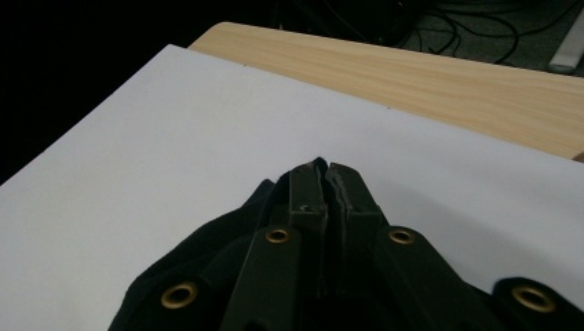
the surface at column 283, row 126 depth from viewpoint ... 28.6 cm
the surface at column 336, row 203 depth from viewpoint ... 8.7 cm
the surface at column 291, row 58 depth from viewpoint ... 38.8 cm
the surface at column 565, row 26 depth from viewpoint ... 109.6 cm
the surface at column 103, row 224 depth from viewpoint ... 29.3 cm
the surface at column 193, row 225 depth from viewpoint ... 25.2 cm
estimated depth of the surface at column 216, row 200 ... 26.0 cm
